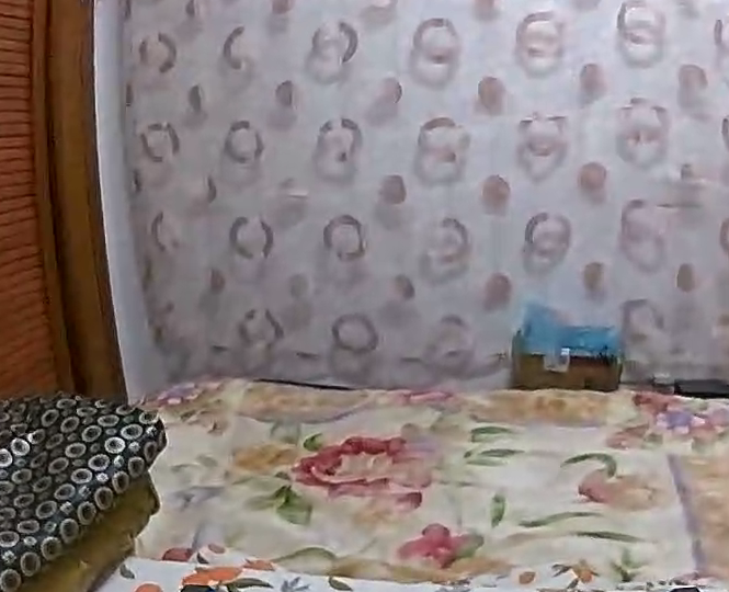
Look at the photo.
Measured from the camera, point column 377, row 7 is 84.2 in away.
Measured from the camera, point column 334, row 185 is 87.1 in away.
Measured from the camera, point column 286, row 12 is 86.5 in away.
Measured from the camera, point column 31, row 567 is 15.3 in away.
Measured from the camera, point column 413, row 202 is 85.3 in away.
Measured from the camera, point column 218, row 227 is 90.6 in away.
